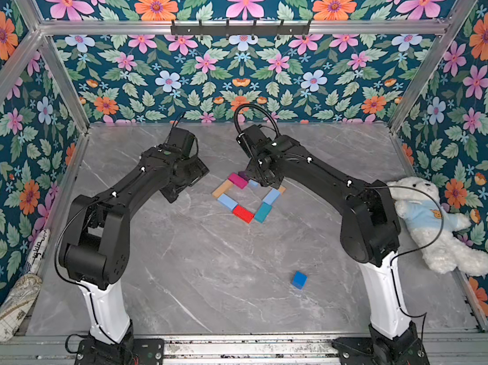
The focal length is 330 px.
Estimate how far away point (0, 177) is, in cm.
83.8
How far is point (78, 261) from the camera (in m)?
0.51
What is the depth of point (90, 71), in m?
1.09
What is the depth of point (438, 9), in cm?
92.4
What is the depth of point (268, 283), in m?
0.86
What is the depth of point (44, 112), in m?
1.02
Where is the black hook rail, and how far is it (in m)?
(254, 29), 0.934 m
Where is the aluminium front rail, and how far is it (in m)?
(481, 355), 0.764 m
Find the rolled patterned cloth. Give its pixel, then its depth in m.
(10, 318), 0.779 m
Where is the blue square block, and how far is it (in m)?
(299, 280), 0.851 m
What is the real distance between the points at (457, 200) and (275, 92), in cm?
64.7
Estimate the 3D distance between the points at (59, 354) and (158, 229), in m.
0.37
